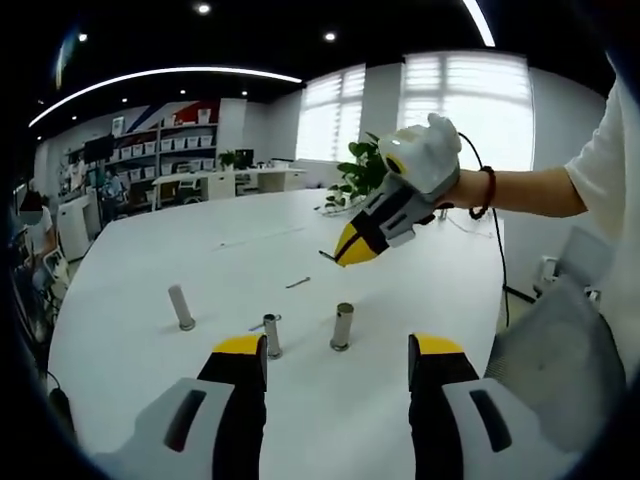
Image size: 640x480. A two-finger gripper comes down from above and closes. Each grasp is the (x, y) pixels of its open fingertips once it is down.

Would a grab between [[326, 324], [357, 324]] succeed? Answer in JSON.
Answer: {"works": true}

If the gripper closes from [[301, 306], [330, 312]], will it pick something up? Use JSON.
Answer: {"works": false, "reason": "misses"}

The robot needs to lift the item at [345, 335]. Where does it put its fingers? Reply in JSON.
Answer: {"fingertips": [[326, 324], [358, 329]]}

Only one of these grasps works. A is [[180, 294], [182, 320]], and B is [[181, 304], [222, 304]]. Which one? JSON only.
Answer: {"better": "A", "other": "finger_hits_object"}

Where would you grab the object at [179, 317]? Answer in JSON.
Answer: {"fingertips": [[167, 313], [193, 298]]}

